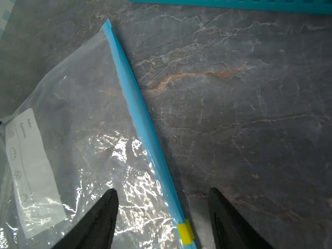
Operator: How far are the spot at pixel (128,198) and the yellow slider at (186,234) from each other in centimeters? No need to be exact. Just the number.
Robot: 7
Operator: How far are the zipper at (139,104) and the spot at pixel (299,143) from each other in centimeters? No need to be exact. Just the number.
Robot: 14
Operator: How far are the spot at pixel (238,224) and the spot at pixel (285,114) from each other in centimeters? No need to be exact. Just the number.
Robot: 8
